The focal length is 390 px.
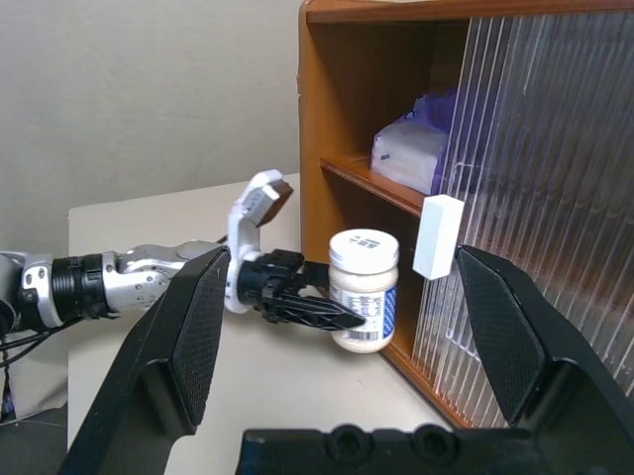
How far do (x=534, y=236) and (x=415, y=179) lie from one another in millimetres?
122

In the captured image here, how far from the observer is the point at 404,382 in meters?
0.34

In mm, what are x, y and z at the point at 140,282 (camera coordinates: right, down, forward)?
(-148, 41, 335)

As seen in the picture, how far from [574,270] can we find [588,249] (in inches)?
0.54

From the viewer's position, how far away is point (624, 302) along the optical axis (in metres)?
0.19

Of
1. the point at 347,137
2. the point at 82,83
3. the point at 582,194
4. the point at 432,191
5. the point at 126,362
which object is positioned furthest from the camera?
the point at 82,83

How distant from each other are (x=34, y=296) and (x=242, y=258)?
16.7 cm

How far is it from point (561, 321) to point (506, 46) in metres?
0.18

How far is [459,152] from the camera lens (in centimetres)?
24.1

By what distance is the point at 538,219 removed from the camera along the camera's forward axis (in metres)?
0.21

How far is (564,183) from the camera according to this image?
0.650ft

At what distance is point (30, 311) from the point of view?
1.007 feet

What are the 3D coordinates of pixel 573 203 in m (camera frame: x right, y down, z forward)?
(0.134, -0.016, 0.197)

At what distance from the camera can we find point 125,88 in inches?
36.69

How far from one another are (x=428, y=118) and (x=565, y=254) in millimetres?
160

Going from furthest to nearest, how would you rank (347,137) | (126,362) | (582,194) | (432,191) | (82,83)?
(82,83) → (347,137) → (432,191) → (582,194) → (126,362)

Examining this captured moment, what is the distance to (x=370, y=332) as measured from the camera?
0.32m

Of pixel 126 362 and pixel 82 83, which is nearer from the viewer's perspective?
pixel 126 362

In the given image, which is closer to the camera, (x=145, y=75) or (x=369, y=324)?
(x=369, y=324)

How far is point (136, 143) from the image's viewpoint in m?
1.00

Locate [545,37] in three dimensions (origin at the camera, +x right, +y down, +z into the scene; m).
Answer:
(0.115, -0.097, 0.189)

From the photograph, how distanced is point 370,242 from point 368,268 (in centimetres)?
2.8

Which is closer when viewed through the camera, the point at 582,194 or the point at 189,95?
the point at 582,194
